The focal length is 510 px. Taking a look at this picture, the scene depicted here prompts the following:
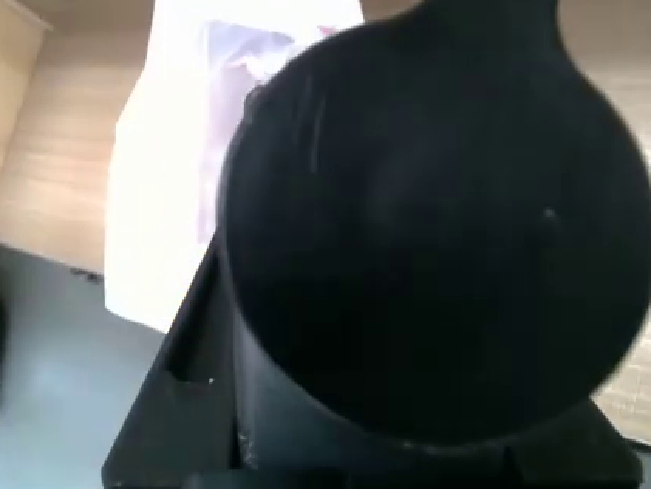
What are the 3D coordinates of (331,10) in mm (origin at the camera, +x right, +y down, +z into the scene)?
(5, -199, 431)

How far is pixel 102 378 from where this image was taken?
1.179m

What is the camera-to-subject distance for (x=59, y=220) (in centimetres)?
53.0

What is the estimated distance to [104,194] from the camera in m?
0.511

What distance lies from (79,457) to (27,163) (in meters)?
0.877

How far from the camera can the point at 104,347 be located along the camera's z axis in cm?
119.7

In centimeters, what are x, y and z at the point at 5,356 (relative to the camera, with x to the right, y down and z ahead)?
(-88.9, 31.2, 132.4)

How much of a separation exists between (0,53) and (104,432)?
0.867 meters

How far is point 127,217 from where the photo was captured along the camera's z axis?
1.500 ft

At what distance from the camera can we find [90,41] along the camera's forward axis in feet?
1.863

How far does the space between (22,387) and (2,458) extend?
193 millimetres

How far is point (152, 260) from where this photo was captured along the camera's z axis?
1.466 feet

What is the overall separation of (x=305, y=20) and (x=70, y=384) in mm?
1130

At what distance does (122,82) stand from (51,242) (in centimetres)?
19.0

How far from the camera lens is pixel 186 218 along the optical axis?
455 mm

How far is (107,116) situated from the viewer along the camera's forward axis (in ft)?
1.745

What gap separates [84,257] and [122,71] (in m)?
0.206

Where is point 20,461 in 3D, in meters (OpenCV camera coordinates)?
(-0.787, 0.562, 1.229)
